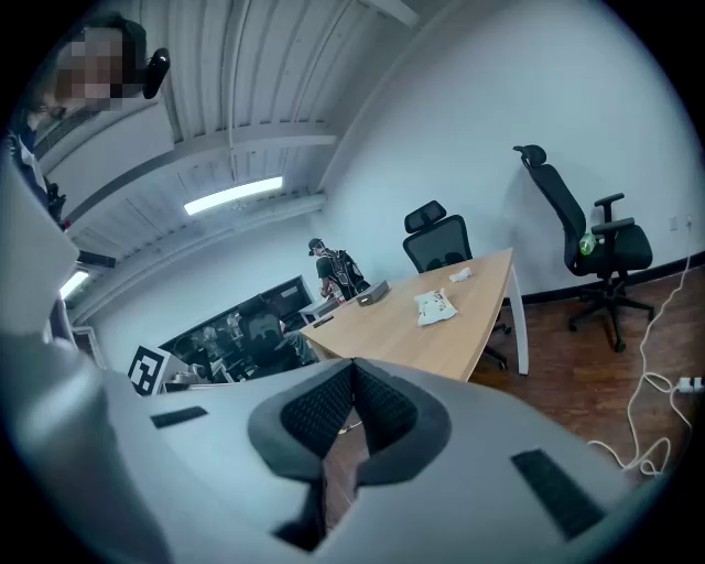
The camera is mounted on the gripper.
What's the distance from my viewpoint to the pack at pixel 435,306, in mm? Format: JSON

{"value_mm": 457}

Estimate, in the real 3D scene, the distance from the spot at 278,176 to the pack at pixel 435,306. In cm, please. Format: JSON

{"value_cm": 223.5}

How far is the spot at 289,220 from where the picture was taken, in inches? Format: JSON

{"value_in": 129.9}

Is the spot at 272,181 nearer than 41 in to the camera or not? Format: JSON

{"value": false}

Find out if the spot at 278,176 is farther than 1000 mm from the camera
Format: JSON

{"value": true}

